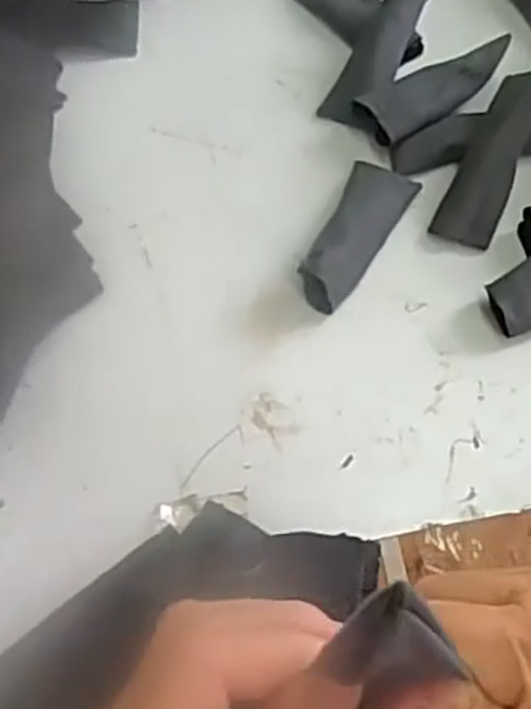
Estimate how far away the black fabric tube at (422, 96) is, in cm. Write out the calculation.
Edges: (354, 107), (511, 37)
True size: about 10.6 cm
Size in pixels = sqrt((511 - 354)^2 + (107 - 37)^2) = 172 px
Focal length: about 870 px
Depth = focal length * true size / size in pixels = 870 * 10.6 / 172 = 53.6 cm
